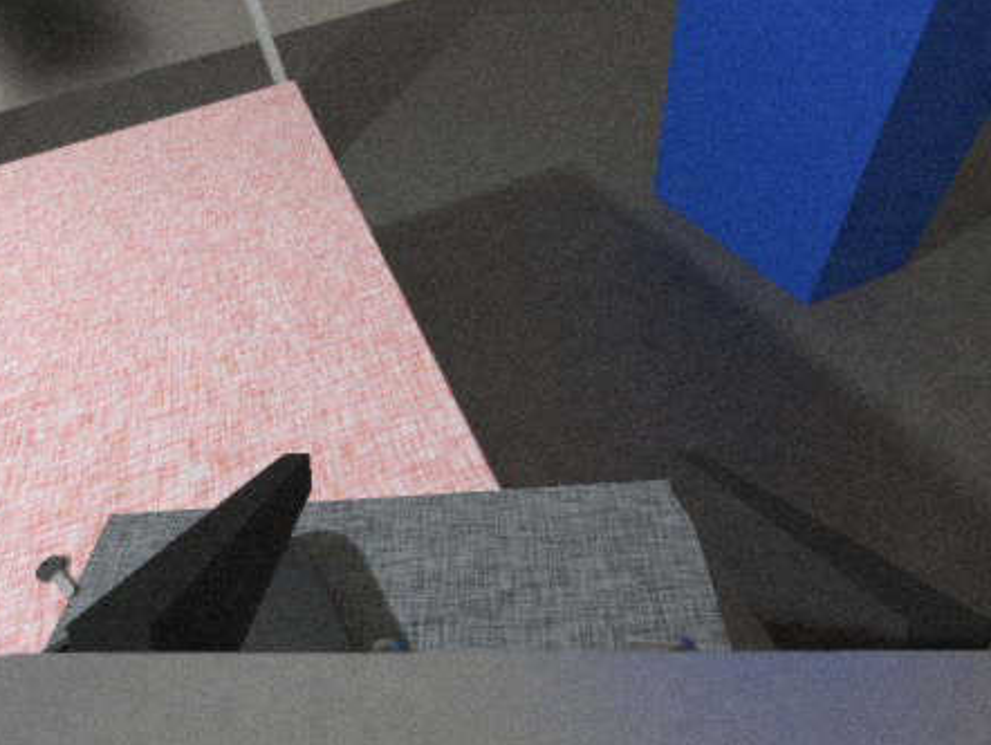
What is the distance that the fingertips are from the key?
~41.0 cm.

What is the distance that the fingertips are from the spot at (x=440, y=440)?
~28.6 cm.

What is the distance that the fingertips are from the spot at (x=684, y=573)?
~24.9 cm.

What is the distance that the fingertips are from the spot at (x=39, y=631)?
~40.0 cm.

